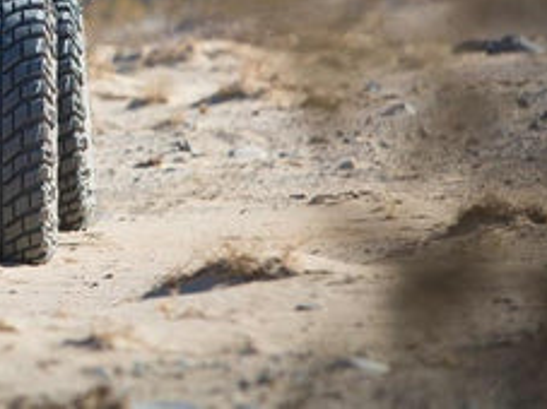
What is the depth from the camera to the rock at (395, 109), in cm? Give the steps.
Edge pixels: (379, 112), (415, 108)
Physical size parallel to the image plane ≈ 26.2 cm
Size in the image = sqrt((415 - 379)^2 + (112 - 108)^2) = 36 px
Focal length ≈ 3820 px
Distance = focal length * physical size / size in the image = 3820 * 26.2 / 36 = 2780.1 cm
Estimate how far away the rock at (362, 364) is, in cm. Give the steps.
Edge pixels: (337, 359), (389, 370)
Physical size parallel to the image plane ≈ 14.3 cm
Size in the image = sqrt((389 - 337)^2 + (370 - 359)^2) = 53 px
Distance = focal length * physical size / size in the image = 3820 * 14.3 / 53 = 1030.7 cm
